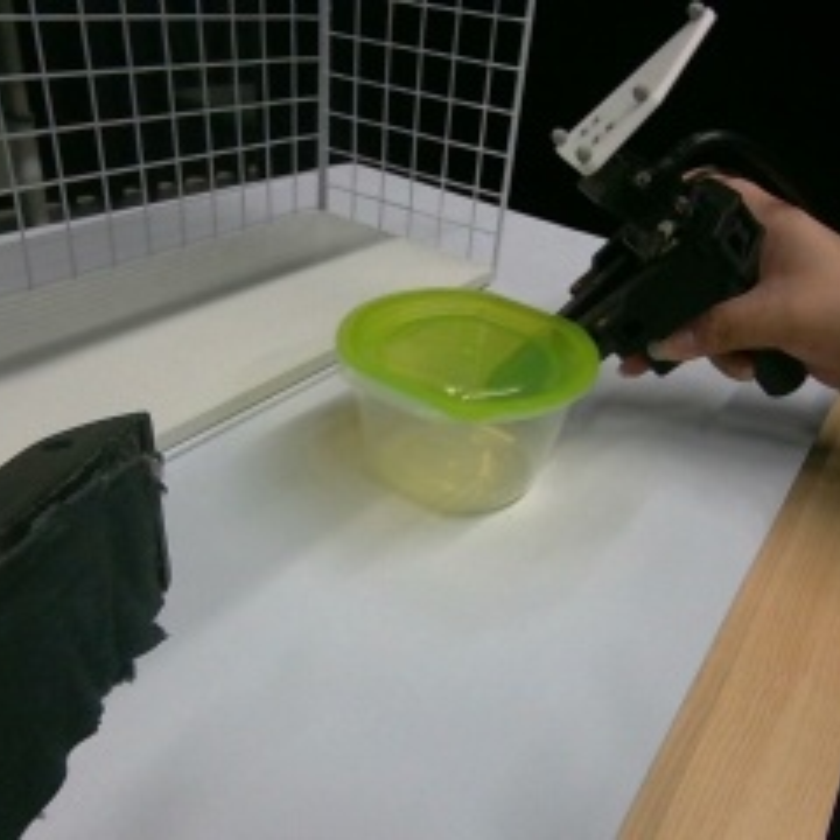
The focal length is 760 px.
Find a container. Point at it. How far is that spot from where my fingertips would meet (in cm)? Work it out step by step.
Where the fingertips would meet: at (526, 470), depth ≈ 11.4 cm
Container: at (470, 369), depth ≈ 35.8 cm
Ahead = object depth - fingertip depth = 35.8 - 11.4 = 24.4 cm
Right of the fingertips ≈ -0.6 cm
Down from the fingertips ≈ -3.2 cm
Distance = sqrt(ahead^2 + right^2 + down^2) = sqrt(24.4^2 + (-0.6)^2 + (-3.2)^2) = 24.6 cm
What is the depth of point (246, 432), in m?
0.344
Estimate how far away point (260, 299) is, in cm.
43.4
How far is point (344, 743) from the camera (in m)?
0.219
